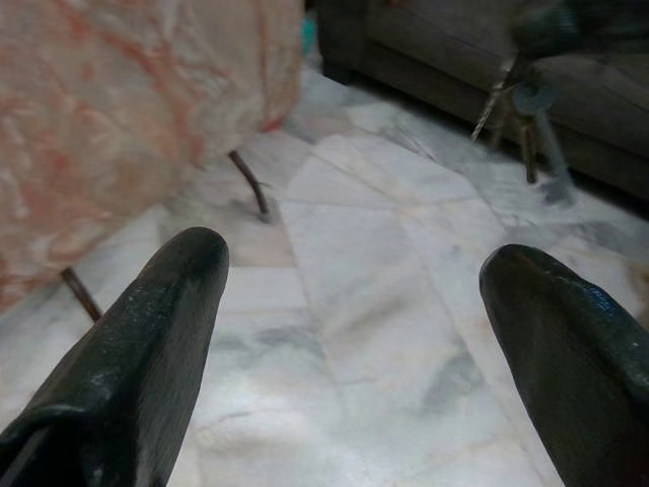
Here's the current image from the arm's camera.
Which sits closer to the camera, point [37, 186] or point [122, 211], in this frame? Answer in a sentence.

Point [37, 186] is in front.

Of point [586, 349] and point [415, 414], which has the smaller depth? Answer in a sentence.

Point [586, 349] is in front.

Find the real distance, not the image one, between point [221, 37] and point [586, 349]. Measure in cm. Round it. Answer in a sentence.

It's about 78 centimeters.

